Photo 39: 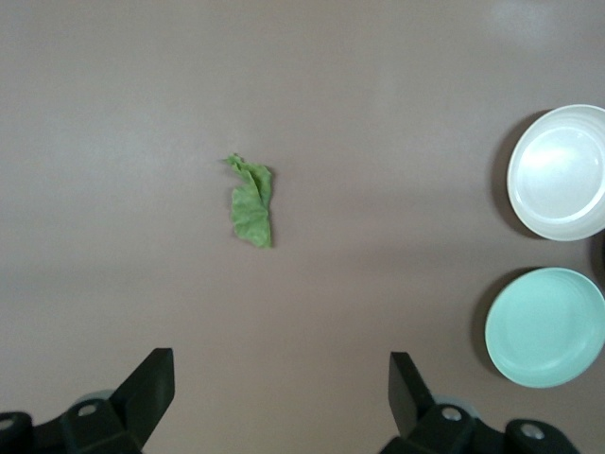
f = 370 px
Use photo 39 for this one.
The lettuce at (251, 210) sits 53 cm from the camera.
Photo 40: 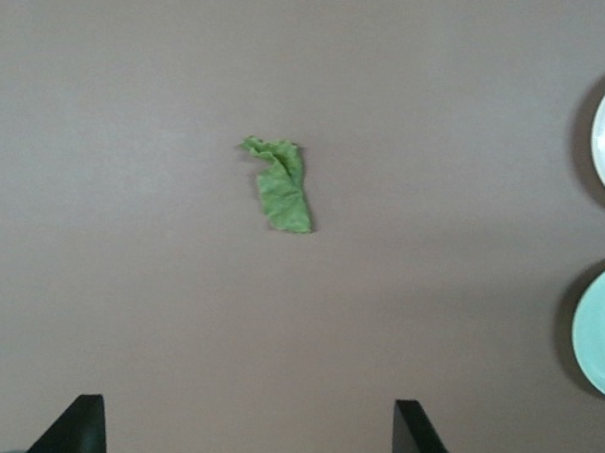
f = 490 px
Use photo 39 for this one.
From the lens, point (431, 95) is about 53 cm away.
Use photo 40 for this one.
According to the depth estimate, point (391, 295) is 63 cm from the camera.
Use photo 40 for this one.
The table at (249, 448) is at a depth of 65 cm.
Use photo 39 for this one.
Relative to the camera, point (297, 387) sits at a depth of 59 cm.
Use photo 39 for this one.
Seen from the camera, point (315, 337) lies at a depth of 57 cm.
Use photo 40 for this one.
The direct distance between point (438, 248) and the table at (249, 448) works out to 36 cm.
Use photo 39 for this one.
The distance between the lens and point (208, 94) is 51 cm.
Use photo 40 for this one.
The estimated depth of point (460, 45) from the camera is 61 cm.
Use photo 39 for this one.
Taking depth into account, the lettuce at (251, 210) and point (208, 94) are 17 cm apart.
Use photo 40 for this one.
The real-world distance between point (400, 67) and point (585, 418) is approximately 52 cm.
